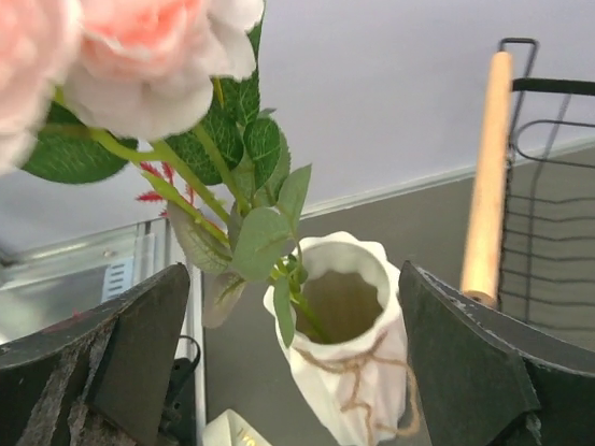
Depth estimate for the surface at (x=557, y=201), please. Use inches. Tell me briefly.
Roughly 19.3 inches.
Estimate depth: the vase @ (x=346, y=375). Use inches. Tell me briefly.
I'd estimate 8.6 inches.
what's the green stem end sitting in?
the white vase
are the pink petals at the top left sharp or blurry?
a bit blurry
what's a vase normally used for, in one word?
flowers
